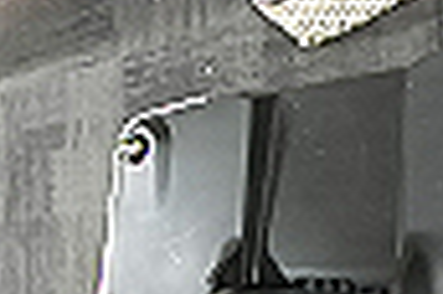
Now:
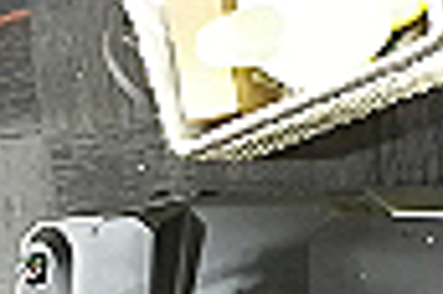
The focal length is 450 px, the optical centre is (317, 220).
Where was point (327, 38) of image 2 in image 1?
out of view
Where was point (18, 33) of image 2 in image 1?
out of view
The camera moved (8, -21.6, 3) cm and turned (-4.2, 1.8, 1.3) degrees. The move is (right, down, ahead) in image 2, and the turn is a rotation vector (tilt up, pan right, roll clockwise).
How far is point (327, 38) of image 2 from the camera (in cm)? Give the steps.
In image 1: out of view, so can't triangulate
Estimated depth ≈ 44.3 cm
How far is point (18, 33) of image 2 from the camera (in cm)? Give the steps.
In image 1: out of view, so can't triangulate
Estimated depth ≈ 92.9 cm
